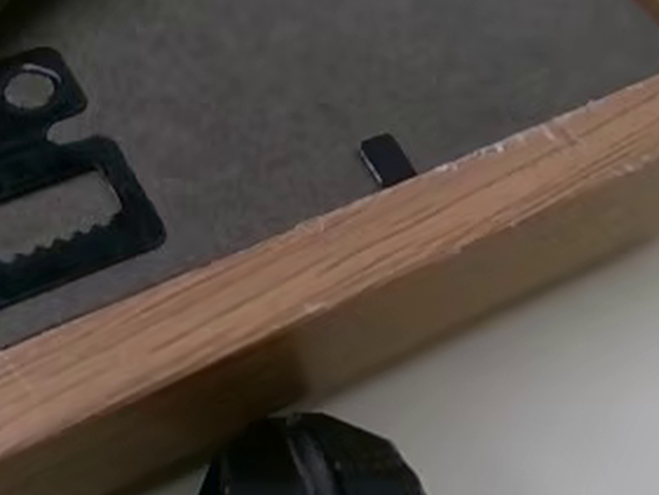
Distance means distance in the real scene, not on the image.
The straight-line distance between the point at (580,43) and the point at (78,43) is 0.06m.
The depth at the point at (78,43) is 0.11m.
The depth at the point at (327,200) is 0.10m.
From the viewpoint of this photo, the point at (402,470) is 0.08m away.
